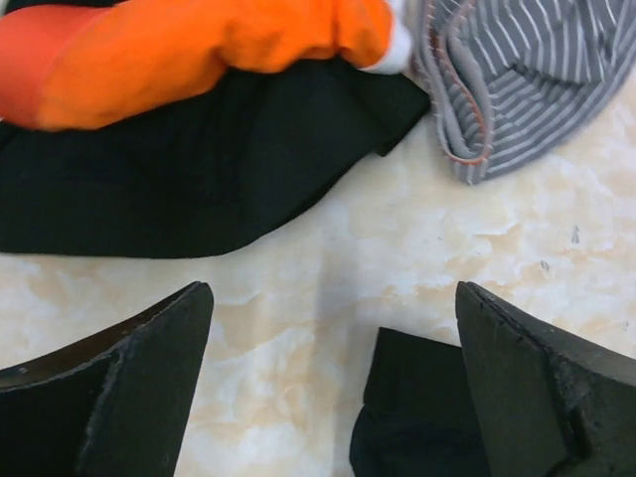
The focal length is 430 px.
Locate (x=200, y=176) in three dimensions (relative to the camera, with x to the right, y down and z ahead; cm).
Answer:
(-6.2, -3.3, 22.8)

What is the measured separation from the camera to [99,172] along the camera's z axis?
0.683ft

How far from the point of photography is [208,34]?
18.3cm

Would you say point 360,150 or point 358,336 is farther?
point 358,336

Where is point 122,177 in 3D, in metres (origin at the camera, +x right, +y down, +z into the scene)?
(-0.095, -0.030, 0.211)

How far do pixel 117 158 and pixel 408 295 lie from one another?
164mm

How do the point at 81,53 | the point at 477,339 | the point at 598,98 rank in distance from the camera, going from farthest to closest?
the point at 598,98
the point at 81,53
the point at 477,339

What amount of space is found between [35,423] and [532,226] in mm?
240

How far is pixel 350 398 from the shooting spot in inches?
8.80

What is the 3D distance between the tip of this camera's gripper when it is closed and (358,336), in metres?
0.09

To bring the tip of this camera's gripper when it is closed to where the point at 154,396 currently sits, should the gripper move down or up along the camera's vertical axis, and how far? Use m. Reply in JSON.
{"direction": "down", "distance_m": 0.019}

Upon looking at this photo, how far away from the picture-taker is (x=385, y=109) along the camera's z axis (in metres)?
0.23

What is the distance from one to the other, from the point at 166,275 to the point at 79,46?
0.388ft

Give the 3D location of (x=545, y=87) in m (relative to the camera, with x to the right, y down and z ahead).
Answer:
(0.127, -0.084, 0.234)

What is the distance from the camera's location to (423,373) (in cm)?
21.6

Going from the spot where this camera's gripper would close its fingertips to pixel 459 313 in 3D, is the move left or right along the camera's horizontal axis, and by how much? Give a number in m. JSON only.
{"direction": "right", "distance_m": 0.044}

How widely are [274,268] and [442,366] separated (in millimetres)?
103

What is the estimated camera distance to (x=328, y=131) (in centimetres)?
20.7

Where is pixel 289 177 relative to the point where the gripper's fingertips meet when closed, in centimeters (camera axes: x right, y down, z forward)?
(-1.9, -5.0, 6.4)

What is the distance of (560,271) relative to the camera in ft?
0.76

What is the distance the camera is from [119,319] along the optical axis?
23.7cm

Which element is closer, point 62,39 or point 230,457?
point 62,39

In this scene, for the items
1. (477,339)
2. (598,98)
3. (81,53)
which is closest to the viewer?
(477,339)

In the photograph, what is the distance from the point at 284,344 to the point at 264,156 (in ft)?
0.33

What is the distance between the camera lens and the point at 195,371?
13.4cm

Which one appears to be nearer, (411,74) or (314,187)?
(314,187)

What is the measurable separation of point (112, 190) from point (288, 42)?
0.359ft
